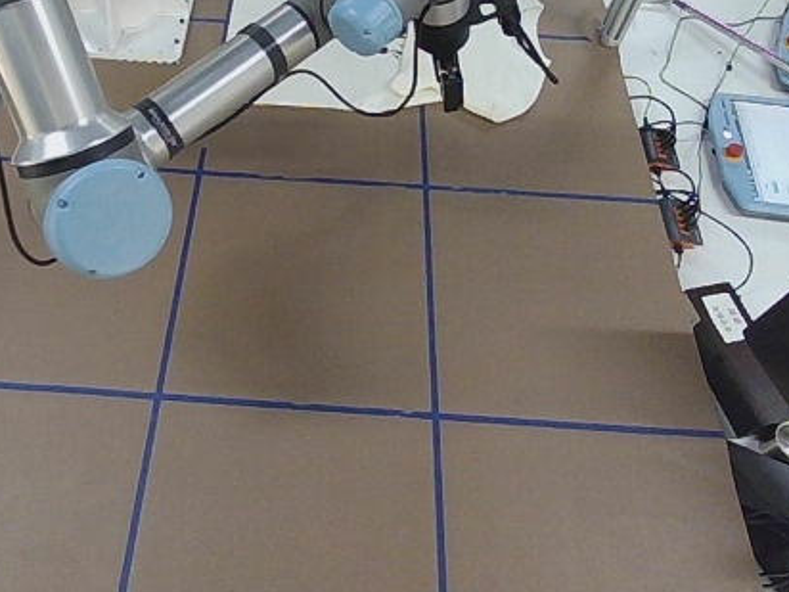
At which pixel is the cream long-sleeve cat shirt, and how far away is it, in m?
(496, 69), 1.399 m
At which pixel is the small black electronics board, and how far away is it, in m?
(659, 142), 1.375 m
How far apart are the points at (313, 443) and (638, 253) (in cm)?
61.9
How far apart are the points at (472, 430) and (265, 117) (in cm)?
65.3
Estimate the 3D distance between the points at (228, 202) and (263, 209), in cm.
6.2
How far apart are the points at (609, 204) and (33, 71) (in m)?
0.985
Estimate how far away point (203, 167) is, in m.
1.259
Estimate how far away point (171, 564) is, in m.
0.898
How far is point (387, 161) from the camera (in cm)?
126.8
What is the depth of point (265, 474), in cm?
95.9
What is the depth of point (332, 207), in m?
1.213
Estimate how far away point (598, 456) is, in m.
0.976
